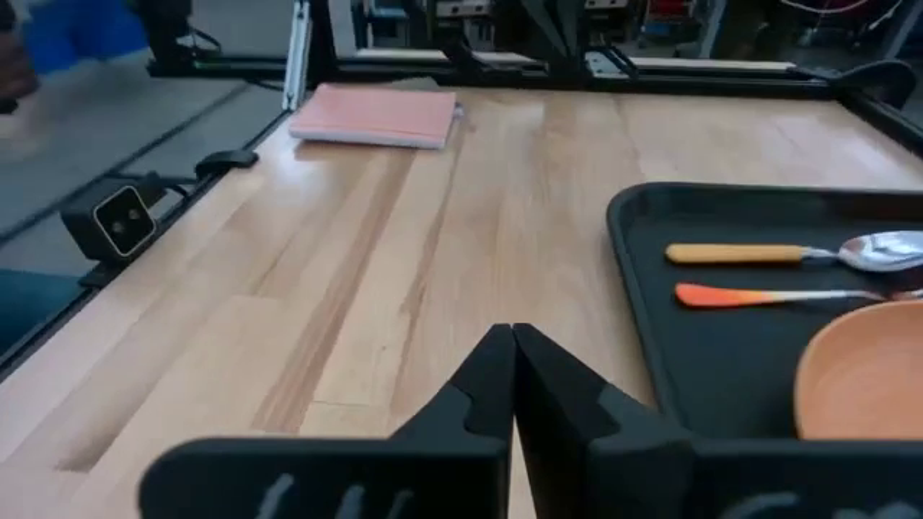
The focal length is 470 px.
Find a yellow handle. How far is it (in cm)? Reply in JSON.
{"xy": [684, 253], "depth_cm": 34.6}
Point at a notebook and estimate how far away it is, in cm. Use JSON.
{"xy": [351, 114], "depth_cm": 54.4}
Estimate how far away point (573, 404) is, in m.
0.067
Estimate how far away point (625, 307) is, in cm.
31.5
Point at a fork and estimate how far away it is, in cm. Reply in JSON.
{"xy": [700, 296], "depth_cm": 31.5}
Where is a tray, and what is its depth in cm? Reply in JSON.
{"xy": [723, 353], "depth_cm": 28.3}
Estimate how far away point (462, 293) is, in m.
0.326
